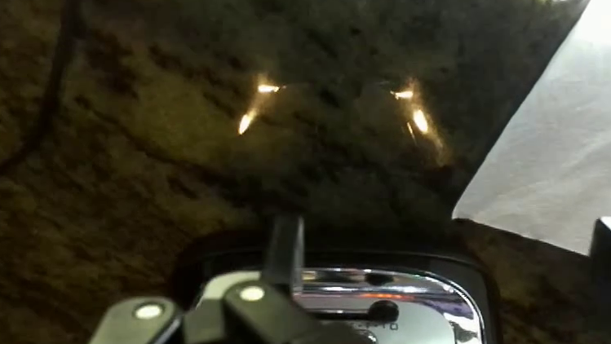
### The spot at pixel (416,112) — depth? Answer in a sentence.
The camera is separated from the spot at pixel (416,112) by 27.0 cm.

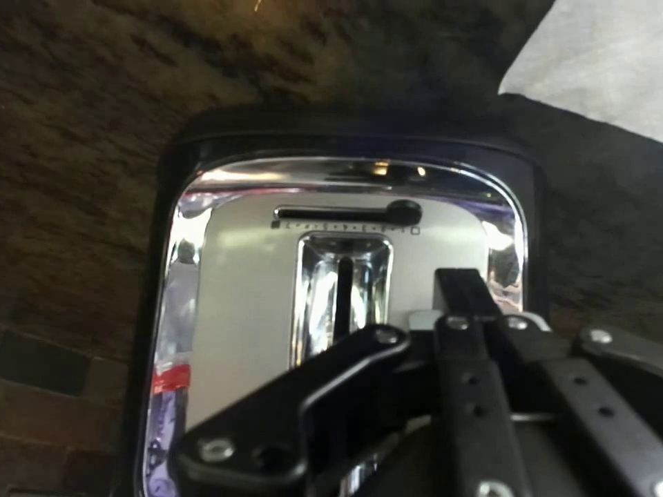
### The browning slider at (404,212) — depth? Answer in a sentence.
The camera is separated from the browning slider at (404,212) by 19.3 cm.

